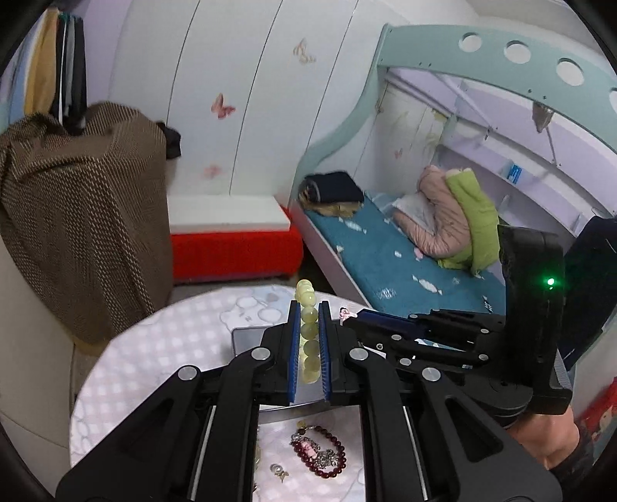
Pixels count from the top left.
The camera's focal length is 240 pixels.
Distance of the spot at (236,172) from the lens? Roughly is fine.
121 cm.
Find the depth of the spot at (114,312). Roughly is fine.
47 cm.
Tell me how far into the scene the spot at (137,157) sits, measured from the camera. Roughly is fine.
48 cm.
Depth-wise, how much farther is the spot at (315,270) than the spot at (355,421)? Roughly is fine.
126 cm.
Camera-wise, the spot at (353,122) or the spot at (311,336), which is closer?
The spot at (311,336).
